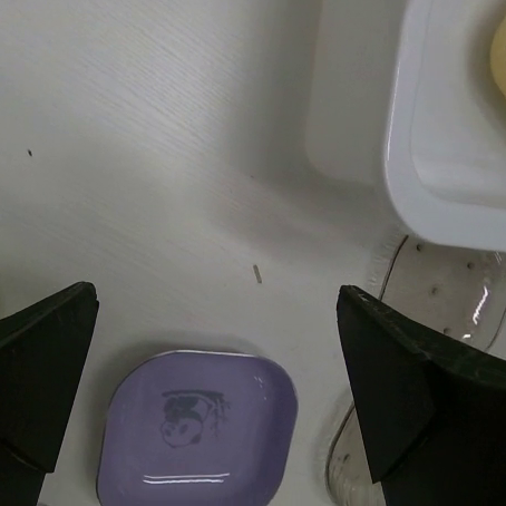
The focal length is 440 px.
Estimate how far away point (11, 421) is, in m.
0.10
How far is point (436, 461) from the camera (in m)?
0.08
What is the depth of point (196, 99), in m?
0.31
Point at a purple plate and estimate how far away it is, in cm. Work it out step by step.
Location: (202, 421)
Edges: (106, 429), (292, 429)
Size in the image = 292 - 106 = 186 px
Actual size: about 14.2 cm
Distance = focal length * actual size / size in the image = 440 * 14.2 / 186 = 33.6 cm
